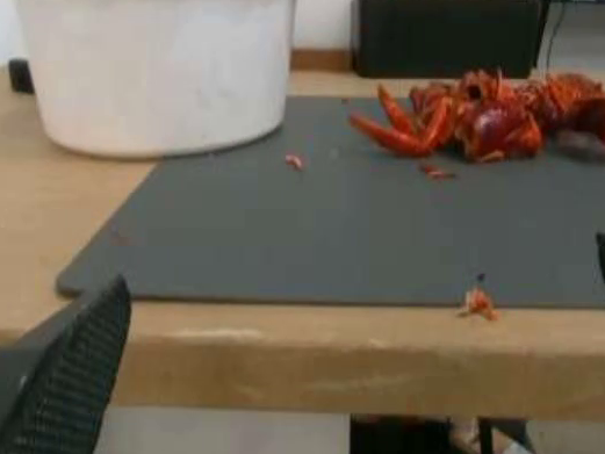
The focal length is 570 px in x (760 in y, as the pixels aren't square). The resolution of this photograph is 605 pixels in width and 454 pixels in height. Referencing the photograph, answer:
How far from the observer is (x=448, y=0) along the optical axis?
28.02 inches

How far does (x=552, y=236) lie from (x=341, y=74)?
0.501 meters

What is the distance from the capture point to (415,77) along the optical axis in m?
0.739

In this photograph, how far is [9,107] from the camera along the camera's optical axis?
554 mm

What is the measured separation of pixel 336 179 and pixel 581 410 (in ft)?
0.626

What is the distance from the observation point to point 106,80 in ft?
1.247

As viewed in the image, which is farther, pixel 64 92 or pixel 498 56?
pixel 498 56

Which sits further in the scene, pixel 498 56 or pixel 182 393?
pixel 498 56

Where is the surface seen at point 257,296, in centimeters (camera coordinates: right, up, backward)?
(-1.9, -2.2, -24.0)

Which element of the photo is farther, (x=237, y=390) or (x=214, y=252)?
(x=214, y=252)

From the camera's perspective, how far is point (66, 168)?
1.289 ft

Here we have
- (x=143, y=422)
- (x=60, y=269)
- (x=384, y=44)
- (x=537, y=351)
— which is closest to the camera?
(x=537, y=351)

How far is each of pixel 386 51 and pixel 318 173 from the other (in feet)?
1.291

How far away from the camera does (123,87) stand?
0.381 meters

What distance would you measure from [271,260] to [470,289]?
0.091 meters

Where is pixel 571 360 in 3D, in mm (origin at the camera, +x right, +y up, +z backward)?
(100, -37, -206)

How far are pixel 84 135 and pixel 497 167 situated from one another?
29.1 cm

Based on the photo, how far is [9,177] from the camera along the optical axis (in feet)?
1.244

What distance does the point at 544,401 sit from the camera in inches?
8.35

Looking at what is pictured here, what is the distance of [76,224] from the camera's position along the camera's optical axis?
0.310 metres

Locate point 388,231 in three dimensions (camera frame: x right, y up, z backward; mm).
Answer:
(45, -2, -295)

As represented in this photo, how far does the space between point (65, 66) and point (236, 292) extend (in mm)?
219

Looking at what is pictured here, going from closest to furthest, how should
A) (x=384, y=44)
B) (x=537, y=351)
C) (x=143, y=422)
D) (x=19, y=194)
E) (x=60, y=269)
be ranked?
(x=537, y=351), (x=60, y=269), (x=19, y=194), (x=384, y=44), (x=143, y=422)
